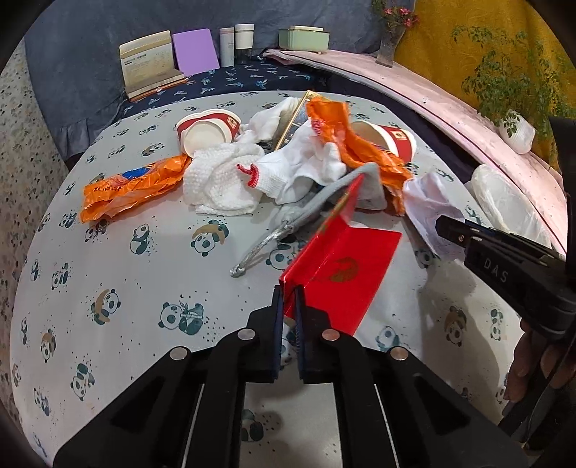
| the surface at <151, 136> distance from lens | 29.2 cm |
| the surface at <362, 264> depth value | 14.3 cm |
| farthest of the surface at <274, 173> and the surface at <235, 337> | the surface at <274, 173> |
| the surface at <337, 357> camera depth | 6.8 cm |
| the surface at <400, 80> depth | 58.7 cm |
